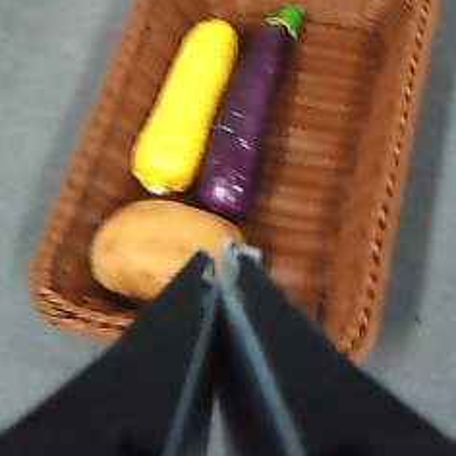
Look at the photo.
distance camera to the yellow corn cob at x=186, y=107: 53.5 centimetres
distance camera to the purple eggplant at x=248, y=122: 52.8 centimetres
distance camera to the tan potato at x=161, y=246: 47.8 centimetres
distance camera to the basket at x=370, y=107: 56.8 centimetres
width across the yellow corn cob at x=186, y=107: 3.9 centimetres
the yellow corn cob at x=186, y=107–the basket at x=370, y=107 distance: 12.3 centimetres
